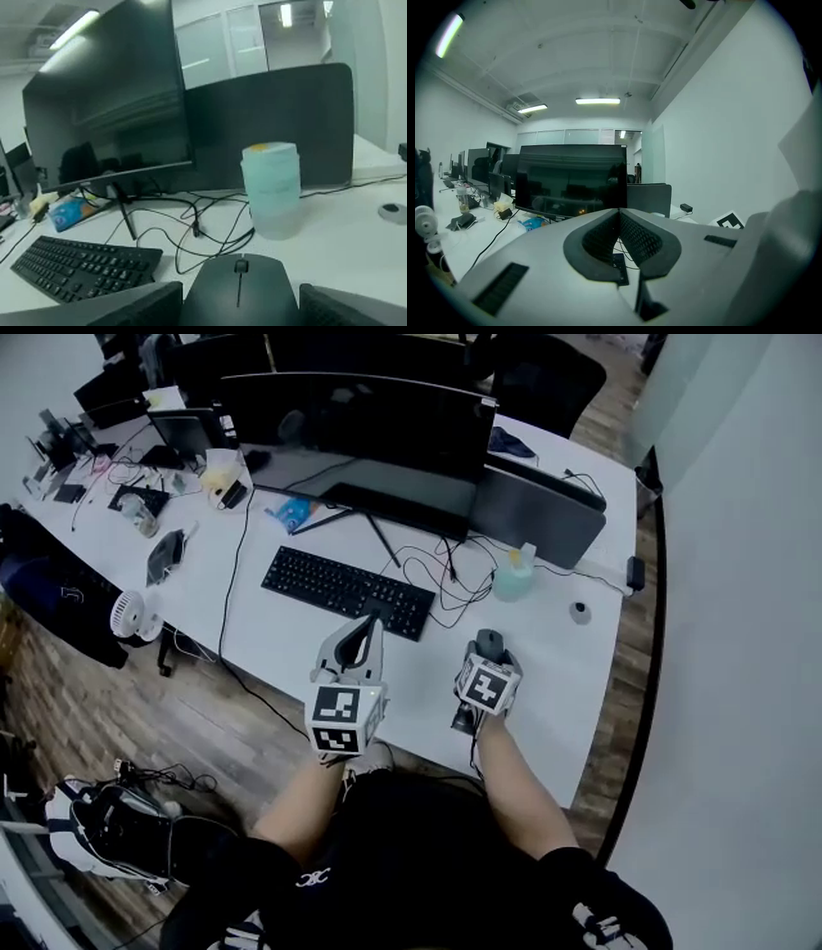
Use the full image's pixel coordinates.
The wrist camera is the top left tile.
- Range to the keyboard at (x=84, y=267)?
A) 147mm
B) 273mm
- B
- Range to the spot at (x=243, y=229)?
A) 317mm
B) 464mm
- A
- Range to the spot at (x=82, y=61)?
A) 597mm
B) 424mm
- B
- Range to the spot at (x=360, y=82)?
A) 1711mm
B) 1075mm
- A
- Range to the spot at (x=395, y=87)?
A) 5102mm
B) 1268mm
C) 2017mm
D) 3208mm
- B
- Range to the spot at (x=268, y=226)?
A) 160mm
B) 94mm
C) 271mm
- C
